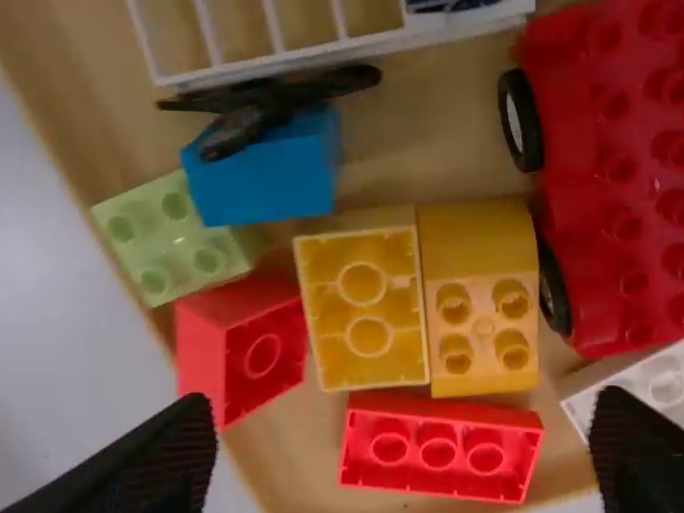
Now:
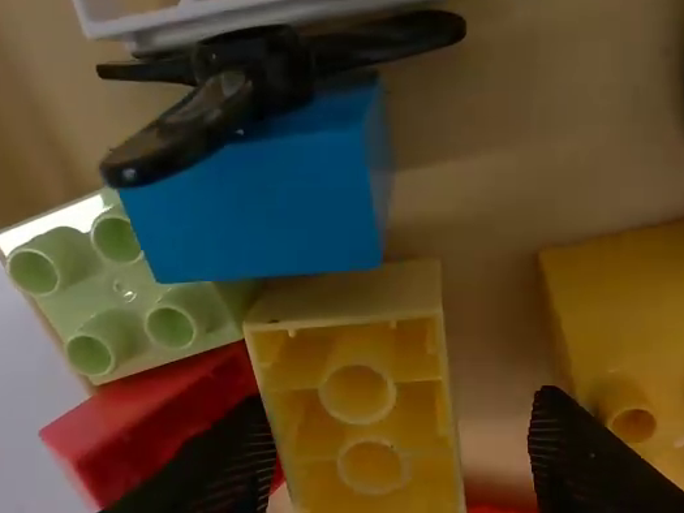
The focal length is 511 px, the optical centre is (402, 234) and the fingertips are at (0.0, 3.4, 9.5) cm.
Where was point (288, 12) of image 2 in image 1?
[276, 69]
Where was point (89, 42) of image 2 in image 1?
[154, 87]
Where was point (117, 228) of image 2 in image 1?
[176, 198]
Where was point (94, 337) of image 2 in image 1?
[156, 270]
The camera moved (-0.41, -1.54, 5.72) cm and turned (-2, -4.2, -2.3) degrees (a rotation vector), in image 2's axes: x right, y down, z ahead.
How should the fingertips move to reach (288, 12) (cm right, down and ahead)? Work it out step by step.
Match in image 1: (276, 69)
Lens distortion: small
Without the rotation = (276, 69) rotated by (2, 4.2, 2.3) degrees = (321, 47)
Disparity in y = 47 - 12 = 35 px
Pixels from centre = 47 - 234 = -187 px
Depth = (focal length × move down - pixels from centre × move ahead) / disparity = (511 × (-1.54) - (-187) × 5.72) / 35 = (-786.94 - (-1069.64)) / 35 = 282.7 / 35 = 8.1 cm
Right of the camera = (x - centre x) × depth / focal length = (288 - 402) × 8.1 / 511 = -1.8 cm
Down from the camera = (y - centre y) × depth / focal length = (12 - 234) × 8.1 / 511 = -3.5 cm
Offset = (right, down, depth) - fingertips = (-1.8, -3.5, 8.1) - (0.0, 3.4, 9.5) = (-1.8, -6.9, -1.4) cm
Between the fingers? no
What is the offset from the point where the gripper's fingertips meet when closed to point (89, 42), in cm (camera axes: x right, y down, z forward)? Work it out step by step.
Match in image 1: (154, 87)
Lens distortion: small
Without the rotation = (154, 87) rotated by (2, 4.2, 2.3) degrees = (203, 64)
Disparity in x = 203 - 89 = 114 px
Pixels from centre = 203 - 402 = -199 px
Depth = (focal length × move right - pixels from centre × move ahead) / disparity = (511 × (-0.41) - (-199) × 5.72) / 114 = (-209.51 - (-1138.28)) / 114 = 928.77 / 114 = 8.1 cm
Right of the camera = (x - centre x) × depth / focal length = (89 - 402) × 8.1 / 511 = -5.0 cm
Down from the camera = (y - centre y) × depth / focal length = (42 - 234) × 8.1 / 511 = -3.0 cm
Offset = (right, down, depth) - fingertips = (-5.0, -3.0, 8.1) - (0.0, 3.4, 9.5) = (-5.0, -6.4, -1.4) cm
Between the fingers? no
